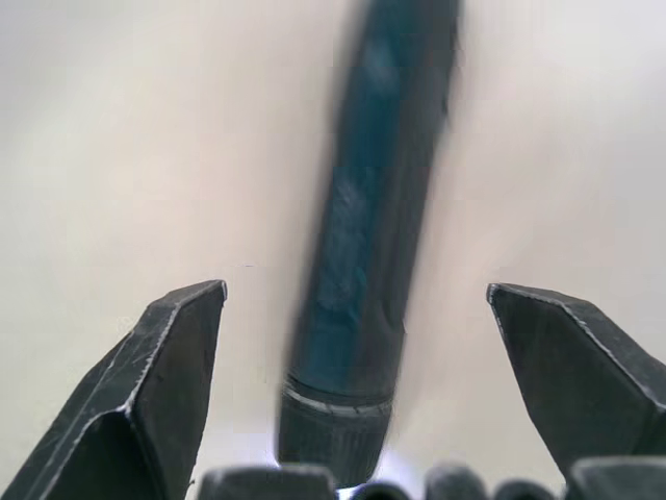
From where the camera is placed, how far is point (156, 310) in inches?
2.97

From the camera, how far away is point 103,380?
0.062 meters

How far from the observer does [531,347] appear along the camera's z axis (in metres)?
0.087

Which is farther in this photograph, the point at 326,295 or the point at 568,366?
the point at 326,295

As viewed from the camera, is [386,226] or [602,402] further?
[386,226]

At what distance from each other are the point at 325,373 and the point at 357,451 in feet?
0.073

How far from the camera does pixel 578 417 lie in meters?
0.072

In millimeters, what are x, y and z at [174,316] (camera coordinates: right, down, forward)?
(-29, 12, 73)

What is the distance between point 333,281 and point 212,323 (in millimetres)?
35

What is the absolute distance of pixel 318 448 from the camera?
11.2 cm

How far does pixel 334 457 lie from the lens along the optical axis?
0.110m

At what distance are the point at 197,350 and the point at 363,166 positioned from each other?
2.54 inches

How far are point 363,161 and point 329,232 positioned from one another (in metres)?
0.022

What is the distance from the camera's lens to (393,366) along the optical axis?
0.399ft

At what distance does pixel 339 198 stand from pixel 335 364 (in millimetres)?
45

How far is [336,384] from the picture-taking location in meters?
0.110

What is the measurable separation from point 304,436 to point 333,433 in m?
0.010

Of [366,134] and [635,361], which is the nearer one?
[635,361]

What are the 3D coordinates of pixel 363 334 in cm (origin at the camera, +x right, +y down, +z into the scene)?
(0.7, 2.4, 11.3)

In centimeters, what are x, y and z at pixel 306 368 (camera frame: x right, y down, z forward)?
(-0.8, 3.4, 11.6)

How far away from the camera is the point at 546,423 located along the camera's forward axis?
8.2 centimetres
